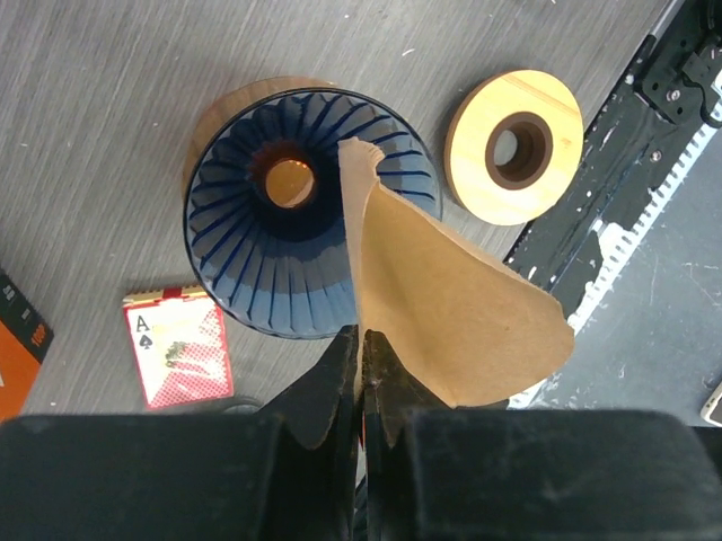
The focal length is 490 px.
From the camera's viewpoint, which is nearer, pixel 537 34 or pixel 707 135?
pixel 537 34

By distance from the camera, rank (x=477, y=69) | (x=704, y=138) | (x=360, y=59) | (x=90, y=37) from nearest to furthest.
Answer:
1. (x=90, y=37)
2. (x=360, y=59)
3. (x=477, y=69)
4. (x=704, y=138)

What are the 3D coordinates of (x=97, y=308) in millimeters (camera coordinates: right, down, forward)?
(-191, 27, 355)

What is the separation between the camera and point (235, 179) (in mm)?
196

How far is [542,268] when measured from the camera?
18.21 inches

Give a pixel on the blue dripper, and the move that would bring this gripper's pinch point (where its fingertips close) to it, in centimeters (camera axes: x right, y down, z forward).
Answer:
[263, 241], offset (-4.3, -3.2, 7.0)

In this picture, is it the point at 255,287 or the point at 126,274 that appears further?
the point at 126,274

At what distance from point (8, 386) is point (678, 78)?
0.550m

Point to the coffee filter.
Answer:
(442, 293)

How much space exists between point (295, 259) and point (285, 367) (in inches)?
8.62

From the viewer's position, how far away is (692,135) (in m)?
0.456

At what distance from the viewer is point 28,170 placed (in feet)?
1.019

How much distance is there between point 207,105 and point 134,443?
0.331m

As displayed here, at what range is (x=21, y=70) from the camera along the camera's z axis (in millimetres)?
291

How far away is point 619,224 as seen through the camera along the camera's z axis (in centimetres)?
46.9

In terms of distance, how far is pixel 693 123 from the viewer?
0.449 m

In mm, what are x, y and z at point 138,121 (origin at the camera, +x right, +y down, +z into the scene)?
(-145, -98, 319)

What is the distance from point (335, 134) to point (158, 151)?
0.180 metres

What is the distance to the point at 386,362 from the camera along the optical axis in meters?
0.106
